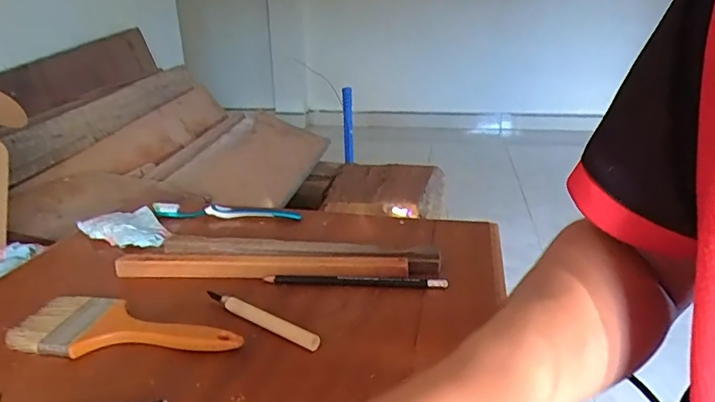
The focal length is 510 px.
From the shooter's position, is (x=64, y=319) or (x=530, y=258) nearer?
(x=64, y=319)

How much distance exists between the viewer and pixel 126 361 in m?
0.404

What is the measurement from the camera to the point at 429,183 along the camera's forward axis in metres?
1.456

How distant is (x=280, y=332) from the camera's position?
423mm

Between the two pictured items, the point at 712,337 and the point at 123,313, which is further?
the point at 123,313

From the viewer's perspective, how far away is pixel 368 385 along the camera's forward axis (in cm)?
36.4

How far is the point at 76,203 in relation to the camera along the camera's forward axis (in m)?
1.051

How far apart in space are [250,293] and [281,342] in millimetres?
91

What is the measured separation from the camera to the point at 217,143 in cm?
151.2

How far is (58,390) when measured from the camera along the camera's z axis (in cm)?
37.4

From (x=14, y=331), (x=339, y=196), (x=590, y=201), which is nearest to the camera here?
(x=590, y=201)

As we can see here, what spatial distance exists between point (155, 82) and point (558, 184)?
76.81 inches

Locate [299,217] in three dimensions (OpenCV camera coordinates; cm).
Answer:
(-7.2, 2.0, 63.3)

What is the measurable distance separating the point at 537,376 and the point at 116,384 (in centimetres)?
31.5

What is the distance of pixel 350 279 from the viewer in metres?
0.491

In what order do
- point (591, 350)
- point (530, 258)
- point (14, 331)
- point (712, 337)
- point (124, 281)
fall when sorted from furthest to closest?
point (530, 258) → point (124, 281) → point (14, 331) → point (591, 350) → point (712, 337)

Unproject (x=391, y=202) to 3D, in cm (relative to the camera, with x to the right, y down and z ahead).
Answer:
(9.0, 0.3, 133.3)

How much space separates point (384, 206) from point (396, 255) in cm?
78.7

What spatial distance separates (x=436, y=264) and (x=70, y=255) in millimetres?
396

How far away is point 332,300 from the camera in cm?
47.3

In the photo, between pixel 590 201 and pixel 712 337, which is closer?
pixel 712 337

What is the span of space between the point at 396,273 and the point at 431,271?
0.036 m

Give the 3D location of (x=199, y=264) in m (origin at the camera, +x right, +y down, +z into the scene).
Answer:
(-0.158, 0.063, 0.508)
